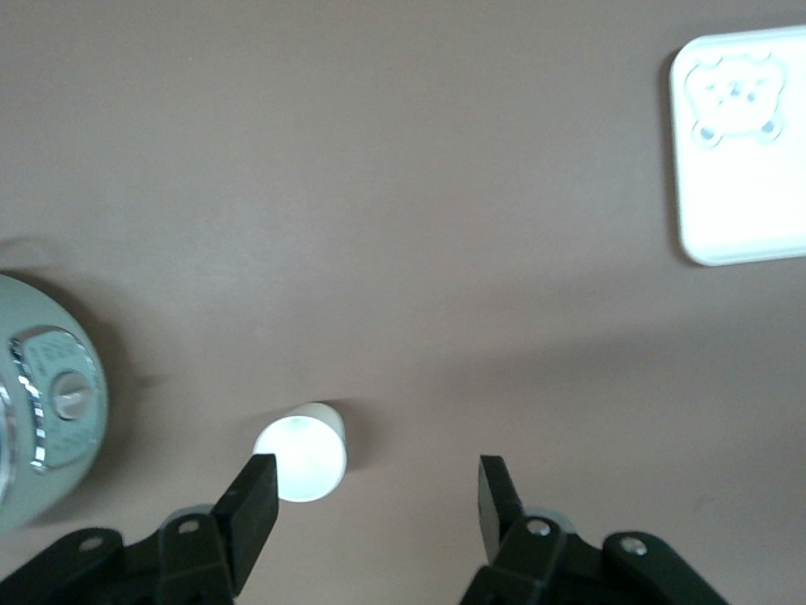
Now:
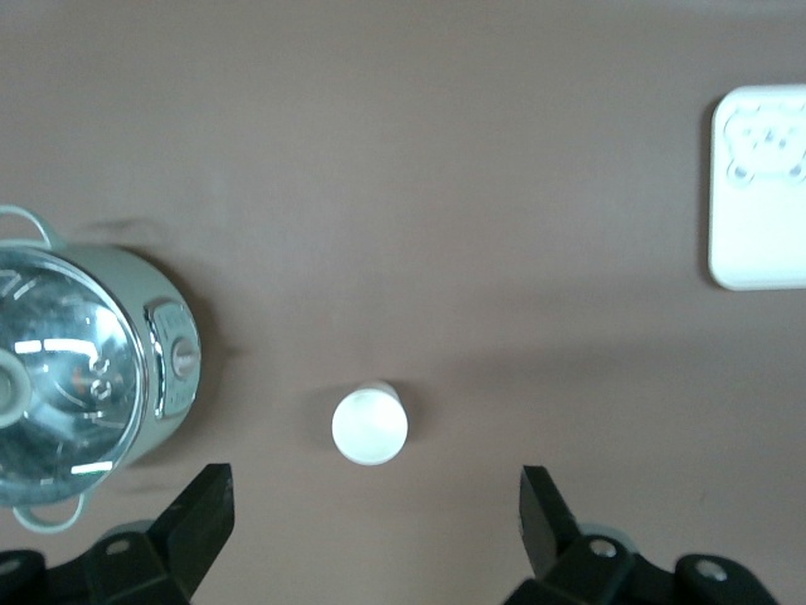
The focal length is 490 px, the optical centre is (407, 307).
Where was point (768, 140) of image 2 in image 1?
[735, 95]
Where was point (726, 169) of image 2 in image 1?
[690, 131]
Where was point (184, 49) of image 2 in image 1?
[58, 35]
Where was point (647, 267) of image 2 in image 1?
[613, 248]
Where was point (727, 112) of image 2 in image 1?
[685, 67]
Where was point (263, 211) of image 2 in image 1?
[168, 216]
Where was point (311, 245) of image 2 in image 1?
[227, 251]
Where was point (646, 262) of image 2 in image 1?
[611, 243]
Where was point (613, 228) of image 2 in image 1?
[570, 207]
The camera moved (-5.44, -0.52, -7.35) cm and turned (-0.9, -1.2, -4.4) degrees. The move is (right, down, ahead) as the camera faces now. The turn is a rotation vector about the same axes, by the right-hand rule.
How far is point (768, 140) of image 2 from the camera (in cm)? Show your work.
Match in image 1: (735, 95)
Lens distortion: small
With the camera's turn undone = (735, 95) rotated by (0.9, 1.2, 4.4) degrees = (768, 109)
Shift in y = 109 - 140 = -31 px
Pixels from centre = 109 - 307 = -198 px
Depth = (focal length · move down - pixels from centre · move ahead) / shift = (490 · (-0.52) - (-198) · (-7.35)) / (-31) = (-254.8 - 1455.3) / (-31) = -1710.1 / (-31) = 55.2 cm
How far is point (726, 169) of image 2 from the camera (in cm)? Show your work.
Match in image 1: (690, 131)
Lens distortion: small
With the camera's turn undone = (690, 131) rotated by (0.9, 1.2, 4.4) degrees = (719, 143)
Shift in y = 143 - 169 = -26 px
Pixels from centre = 143 - 307 = -164 px
Depth = (focal length · move down - pixels from centre · move ahead) / shift = (490 · (-0.52) - (-164) · (-7.35)) / (-26) = (-254.8 - 1205.4) / (-26) = -1460.2 / (-26) = 56.2 cm
